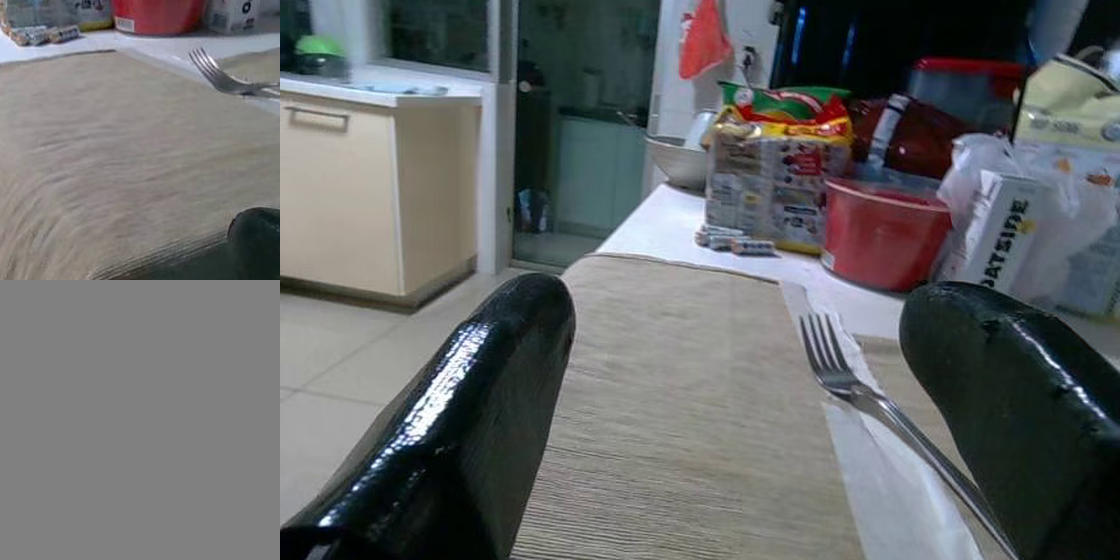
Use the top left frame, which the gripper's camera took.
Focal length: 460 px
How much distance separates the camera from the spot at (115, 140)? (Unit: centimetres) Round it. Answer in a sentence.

The spot at (115, 140) is at a depth of 29 cm.

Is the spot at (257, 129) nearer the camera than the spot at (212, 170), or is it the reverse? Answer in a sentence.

Of the spot at (257, 129) and the spot at (212, 170), the lower depth value goes to the spot at (212, 170).

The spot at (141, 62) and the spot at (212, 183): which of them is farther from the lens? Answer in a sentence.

In terms of distance to the camera, between the spot at (141, 62) and the spot at (212, 183) the larger belongs to the spot at (141, 62).

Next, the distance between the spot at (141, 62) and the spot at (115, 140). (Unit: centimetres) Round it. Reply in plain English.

Straight-line distance, the spot at (141, 62) to the spot at (115, 140): 18 cm.

